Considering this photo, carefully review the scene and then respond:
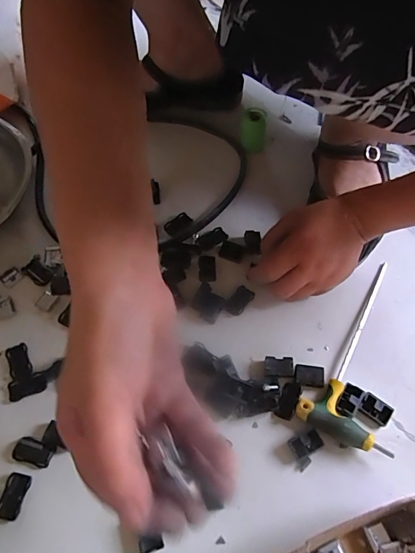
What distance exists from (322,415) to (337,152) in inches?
11.84

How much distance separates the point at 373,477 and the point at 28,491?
0.295 m

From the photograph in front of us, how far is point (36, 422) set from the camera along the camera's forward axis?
0.376m

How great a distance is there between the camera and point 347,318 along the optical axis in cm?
43.3

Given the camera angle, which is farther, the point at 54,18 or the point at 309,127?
the point at 309,127

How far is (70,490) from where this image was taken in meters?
0.354

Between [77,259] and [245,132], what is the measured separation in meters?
0.375

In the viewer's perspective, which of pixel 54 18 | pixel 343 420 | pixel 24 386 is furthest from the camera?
pixel 24 386

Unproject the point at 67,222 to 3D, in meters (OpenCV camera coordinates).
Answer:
(-0.076, -0.030, 0.225)

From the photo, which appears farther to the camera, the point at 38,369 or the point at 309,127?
the point at 309,127

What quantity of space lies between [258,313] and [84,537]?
0.246 metres

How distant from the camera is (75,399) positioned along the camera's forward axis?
0.201 meters

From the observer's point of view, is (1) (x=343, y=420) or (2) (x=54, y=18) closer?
(2) (x=54, y=18)

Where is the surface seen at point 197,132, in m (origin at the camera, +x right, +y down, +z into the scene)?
(-0.013, -0.191, 0.527)

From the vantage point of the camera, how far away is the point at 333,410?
36.7 centimetres

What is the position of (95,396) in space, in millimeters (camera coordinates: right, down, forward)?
(-51, 54, 189)

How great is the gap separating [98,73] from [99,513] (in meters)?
0.340

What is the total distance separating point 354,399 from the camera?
37.4 centimetres

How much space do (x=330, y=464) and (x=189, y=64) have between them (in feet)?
1.604

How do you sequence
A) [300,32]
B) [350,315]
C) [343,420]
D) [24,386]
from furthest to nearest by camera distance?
[350,315]
[24,386]
[343,420]
[300,32]

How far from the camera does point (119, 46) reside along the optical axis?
27.6 cm

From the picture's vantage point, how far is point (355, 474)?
0.357m

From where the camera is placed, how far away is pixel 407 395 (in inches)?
15.38
